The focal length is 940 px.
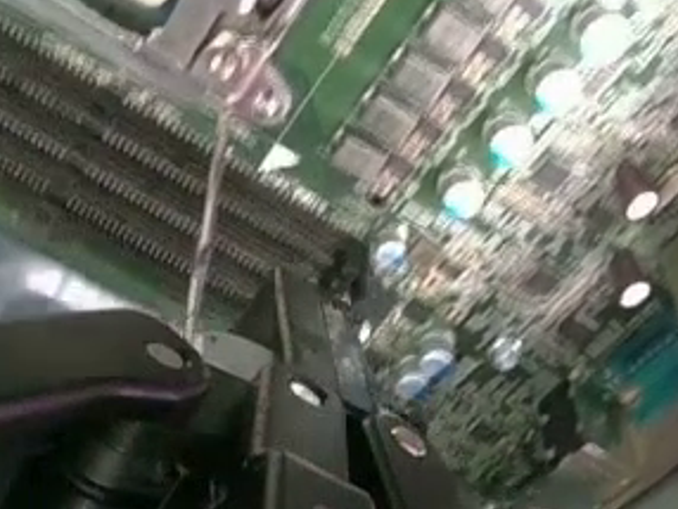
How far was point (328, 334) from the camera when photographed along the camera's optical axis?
14.7cm

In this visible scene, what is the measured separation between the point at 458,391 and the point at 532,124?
74mm

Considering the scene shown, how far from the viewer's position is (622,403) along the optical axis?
23.8cm

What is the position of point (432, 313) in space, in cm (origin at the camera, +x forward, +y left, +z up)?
(23.1, -2.2, -1.5)

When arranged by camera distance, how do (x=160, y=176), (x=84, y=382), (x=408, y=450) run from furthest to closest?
(x=160, y=176) > (x=408, y=450) > (x=84, y=382)

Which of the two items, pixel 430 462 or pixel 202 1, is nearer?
pixel 430 462

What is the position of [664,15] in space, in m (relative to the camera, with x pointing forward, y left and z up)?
(0.193, -0.062, 0.045)

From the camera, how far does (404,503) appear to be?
11.1 centimetres

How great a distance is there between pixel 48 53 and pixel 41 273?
55mm

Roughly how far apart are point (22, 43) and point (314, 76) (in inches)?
2.43

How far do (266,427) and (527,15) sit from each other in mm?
116

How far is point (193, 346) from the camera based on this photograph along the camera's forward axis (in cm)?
12.2

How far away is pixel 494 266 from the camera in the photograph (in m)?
0.22

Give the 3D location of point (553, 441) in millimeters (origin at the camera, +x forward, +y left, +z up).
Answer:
(230, -51, -46)

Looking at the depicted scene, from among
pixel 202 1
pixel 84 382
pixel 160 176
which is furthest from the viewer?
pixel 160 176

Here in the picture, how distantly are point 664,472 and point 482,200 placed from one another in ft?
0.24

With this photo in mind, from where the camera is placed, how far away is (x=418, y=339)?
23.6cm

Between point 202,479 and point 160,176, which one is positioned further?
point 160,176

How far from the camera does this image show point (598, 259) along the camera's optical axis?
222mm

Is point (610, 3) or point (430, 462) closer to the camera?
point (430, 462)

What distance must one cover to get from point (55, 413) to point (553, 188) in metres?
0.14

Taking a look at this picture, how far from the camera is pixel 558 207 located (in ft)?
0.71

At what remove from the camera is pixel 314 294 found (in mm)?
160
